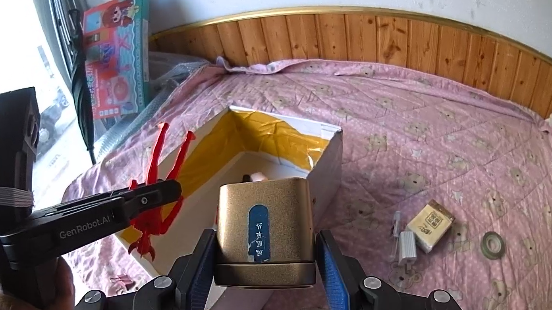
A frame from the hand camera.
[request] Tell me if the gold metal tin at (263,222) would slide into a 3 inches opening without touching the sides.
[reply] Yep.
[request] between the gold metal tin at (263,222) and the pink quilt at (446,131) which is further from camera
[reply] The pink quilt.
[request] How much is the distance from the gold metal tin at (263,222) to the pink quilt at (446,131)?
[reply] Roughly 22.1 inches.
